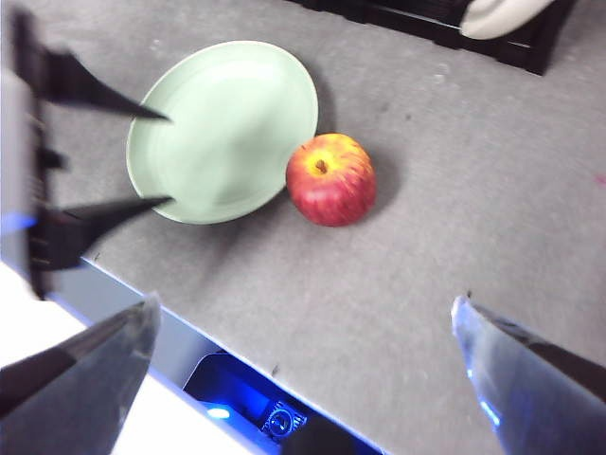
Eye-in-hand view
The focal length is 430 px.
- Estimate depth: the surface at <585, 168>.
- 334 mm.
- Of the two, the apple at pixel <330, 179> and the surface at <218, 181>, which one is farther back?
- I think the surface at <218, 181>.
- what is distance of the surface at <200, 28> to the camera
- The camera is 500 mm from the surface at <200, 28>.
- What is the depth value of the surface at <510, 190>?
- Roughly 343 mm.
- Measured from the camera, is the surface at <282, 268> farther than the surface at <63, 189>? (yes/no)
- No.
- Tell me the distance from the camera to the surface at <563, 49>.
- Roughly 372 mm from the viewpoint.
